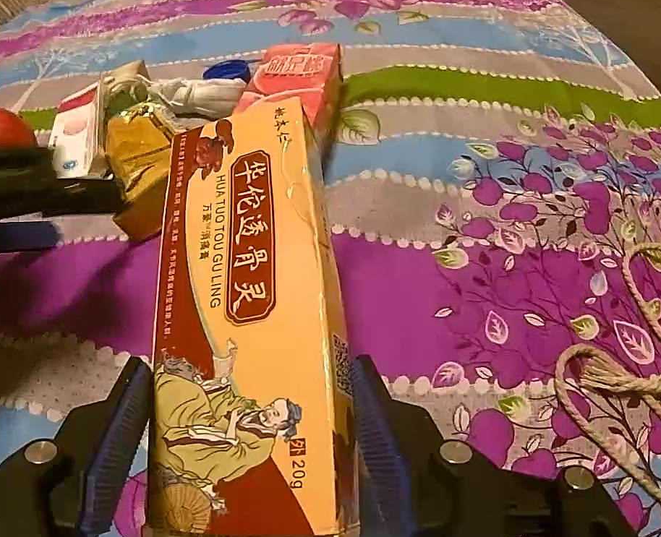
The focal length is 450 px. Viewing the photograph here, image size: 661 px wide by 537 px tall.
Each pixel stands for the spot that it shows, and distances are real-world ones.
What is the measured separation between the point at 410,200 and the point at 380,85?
0.420 feet

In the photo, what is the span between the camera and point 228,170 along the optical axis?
14.5 cm

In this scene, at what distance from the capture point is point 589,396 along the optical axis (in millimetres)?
176

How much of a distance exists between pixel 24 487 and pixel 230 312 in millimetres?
72

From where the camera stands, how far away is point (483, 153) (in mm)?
274

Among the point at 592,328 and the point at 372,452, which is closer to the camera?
the point at 372,452

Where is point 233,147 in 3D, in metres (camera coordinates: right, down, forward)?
(-0.034, -0.043, 0.151)

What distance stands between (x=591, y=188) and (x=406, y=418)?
23.6 centimetres

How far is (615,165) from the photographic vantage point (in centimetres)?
26.3

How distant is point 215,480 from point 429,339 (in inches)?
5.01

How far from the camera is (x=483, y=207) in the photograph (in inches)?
9.70

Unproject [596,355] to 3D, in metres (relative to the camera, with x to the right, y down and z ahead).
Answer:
(0.132, 0.043, 0.188)

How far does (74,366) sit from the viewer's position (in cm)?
19.2

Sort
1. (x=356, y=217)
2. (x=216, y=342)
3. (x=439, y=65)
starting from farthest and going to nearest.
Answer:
(x=439, y=65), (x=356, y=217), (x=216, y=342)

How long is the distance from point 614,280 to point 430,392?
127mm

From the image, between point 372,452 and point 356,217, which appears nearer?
point 372,452

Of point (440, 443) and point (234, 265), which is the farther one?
point (234, 265)

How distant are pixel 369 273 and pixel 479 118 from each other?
160 mm

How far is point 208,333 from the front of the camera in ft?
0.39

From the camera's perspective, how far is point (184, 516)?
9.4 cm

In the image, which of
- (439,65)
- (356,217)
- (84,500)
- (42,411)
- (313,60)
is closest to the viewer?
(84,500)

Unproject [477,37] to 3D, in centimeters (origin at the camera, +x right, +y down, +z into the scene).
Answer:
(15.3, -21.9, 37.6)

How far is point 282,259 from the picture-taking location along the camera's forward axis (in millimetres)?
124
